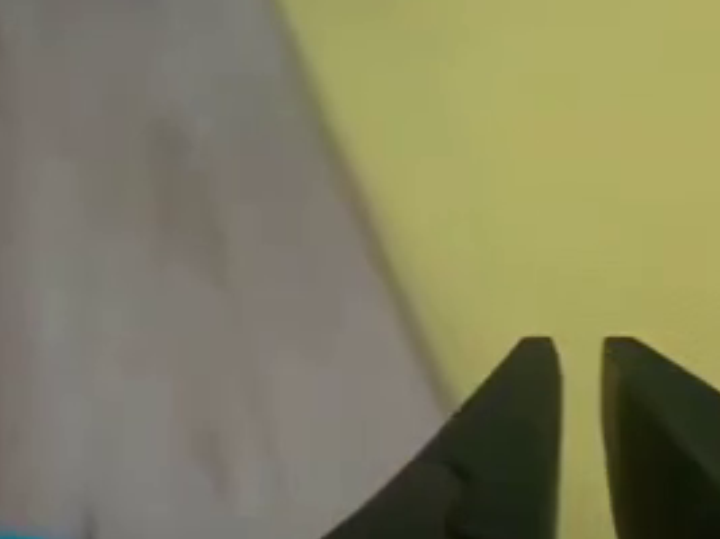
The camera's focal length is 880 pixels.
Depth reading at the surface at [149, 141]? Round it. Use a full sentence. Along the camera's viewing axis, the surface at [149, 141] is 25 centimeters out.
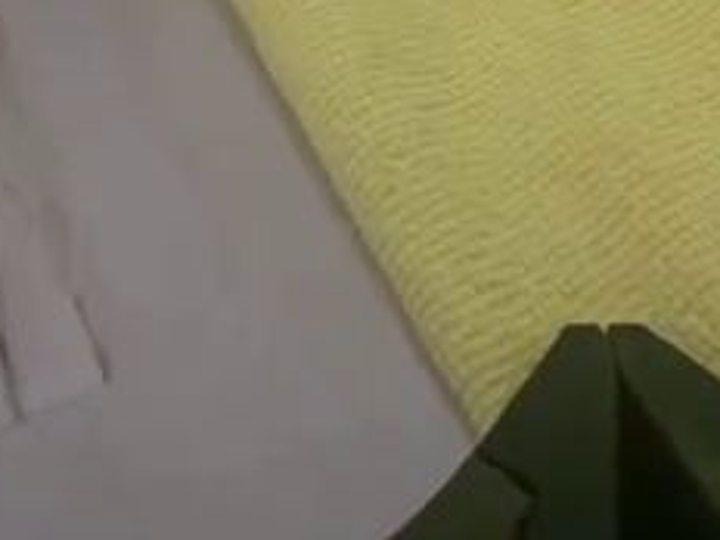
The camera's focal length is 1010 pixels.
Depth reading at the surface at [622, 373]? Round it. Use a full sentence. Along the camera's viewing axis, the surface at [622, 373] is 9 centimeters out.
